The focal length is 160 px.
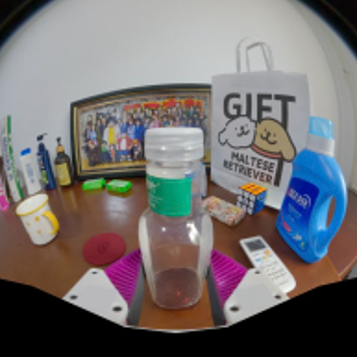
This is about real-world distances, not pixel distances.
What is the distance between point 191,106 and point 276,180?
0.401 m

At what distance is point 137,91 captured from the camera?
52.5 cm

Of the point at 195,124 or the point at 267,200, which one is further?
the point at 195,124

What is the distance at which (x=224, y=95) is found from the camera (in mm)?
400

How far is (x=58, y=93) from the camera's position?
0.534 m

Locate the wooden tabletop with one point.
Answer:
(24,261)

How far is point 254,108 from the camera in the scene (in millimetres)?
340

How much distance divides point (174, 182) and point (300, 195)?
24.3cm

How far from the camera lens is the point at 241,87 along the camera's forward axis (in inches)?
13.76

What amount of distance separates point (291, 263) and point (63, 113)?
94.8cm

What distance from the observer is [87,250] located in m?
0.247

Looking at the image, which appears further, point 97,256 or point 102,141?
point 102,141

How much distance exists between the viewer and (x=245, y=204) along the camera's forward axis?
1.161ft

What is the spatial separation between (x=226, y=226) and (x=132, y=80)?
0.630 meters

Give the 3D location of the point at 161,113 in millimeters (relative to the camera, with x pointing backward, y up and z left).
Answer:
(-563, 240, 61)

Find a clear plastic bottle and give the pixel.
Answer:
(174,221)

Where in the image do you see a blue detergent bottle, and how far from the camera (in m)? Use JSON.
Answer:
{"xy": [311, 193], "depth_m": 0.188}

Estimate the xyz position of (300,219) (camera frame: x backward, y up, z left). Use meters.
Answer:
(-0.210, -0.067, -0.210)

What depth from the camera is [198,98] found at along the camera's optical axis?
1.835 ft

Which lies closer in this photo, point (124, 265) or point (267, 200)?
point (124, 265)

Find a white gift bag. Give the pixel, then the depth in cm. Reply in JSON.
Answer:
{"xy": [258, 132], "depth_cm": 35.1}
